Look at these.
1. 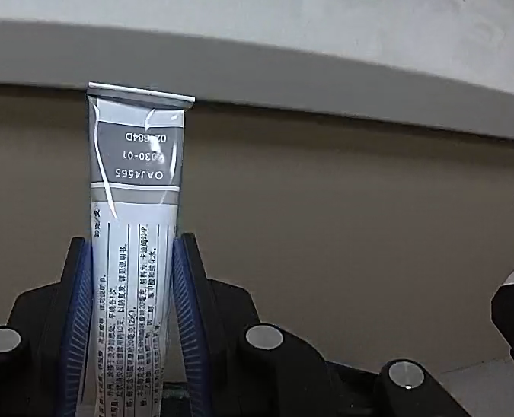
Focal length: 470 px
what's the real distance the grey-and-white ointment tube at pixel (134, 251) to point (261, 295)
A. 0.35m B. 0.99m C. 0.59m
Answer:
A
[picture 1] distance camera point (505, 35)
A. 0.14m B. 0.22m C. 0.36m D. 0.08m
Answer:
C
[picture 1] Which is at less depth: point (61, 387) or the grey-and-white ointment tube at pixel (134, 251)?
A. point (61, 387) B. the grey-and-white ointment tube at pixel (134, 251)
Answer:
A
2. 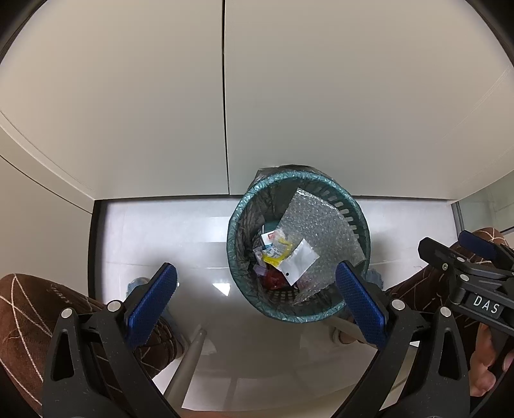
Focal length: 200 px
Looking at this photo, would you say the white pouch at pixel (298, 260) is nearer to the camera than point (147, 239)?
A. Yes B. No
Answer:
A
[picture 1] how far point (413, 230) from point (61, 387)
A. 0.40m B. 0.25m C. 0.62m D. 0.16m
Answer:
A
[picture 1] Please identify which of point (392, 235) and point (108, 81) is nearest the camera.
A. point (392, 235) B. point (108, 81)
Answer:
B
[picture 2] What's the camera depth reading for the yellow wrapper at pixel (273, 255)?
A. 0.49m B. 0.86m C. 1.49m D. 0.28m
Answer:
A
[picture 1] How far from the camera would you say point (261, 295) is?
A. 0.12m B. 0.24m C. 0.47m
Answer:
C
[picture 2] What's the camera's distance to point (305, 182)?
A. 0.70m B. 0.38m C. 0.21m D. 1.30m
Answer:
B
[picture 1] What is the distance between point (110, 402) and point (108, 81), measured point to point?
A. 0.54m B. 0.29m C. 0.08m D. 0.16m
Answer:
D
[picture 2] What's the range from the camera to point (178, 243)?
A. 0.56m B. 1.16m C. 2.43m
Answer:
A
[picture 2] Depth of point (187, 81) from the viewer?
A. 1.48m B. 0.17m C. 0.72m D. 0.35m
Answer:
B
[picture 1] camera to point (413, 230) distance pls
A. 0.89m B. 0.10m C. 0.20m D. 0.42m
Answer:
D
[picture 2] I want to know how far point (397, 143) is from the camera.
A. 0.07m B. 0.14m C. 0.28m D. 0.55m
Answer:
C
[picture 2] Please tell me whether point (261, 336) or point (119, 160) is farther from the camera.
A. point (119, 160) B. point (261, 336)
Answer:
B
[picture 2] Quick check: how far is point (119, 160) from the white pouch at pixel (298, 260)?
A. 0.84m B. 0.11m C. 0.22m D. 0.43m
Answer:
D
